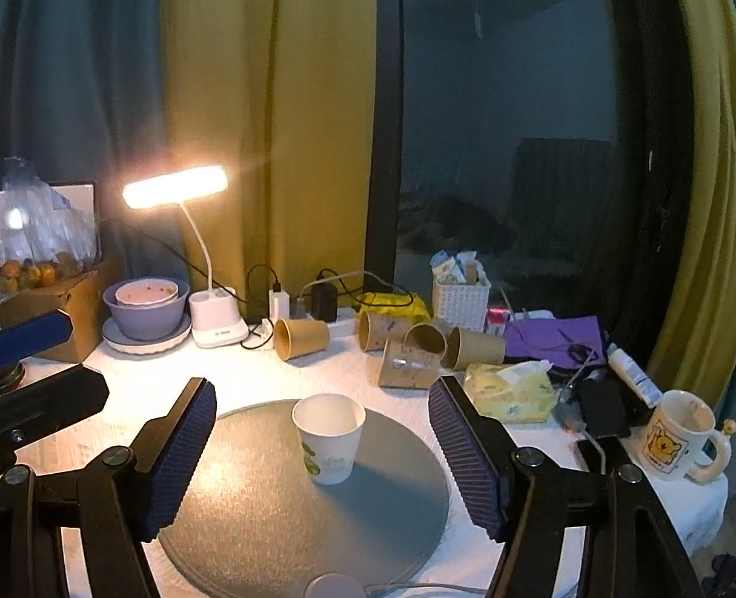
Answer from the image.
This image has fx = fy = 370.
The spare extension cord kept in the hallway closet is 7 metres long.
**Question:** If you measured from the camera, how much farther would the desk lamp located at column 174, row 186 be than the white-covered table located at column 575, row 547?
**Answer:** Approximately 20.1 centimetres

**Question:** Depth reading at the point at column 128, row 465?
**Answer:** Approximately 6.5 centimetres

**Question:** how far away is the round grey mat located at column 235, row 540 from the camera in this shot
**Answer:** Approximately 28.5 centimetres

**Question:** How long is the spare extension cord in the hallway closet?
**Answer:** 7 metres

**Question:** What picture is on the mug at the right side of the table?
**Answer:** A yellow cartoon bear

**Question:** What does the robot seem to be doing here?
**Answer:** It seems to be getting ready to grasp the white paper cup between its grippers.

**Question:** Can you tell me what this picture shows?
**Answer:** Black gripper parts reach toward a white paper cup on a round grey mat, with a lit lamp, brown cups, bowls and other household items on the table behind it.

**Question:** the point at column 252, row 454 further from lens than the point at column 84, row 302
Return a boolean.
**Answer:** False

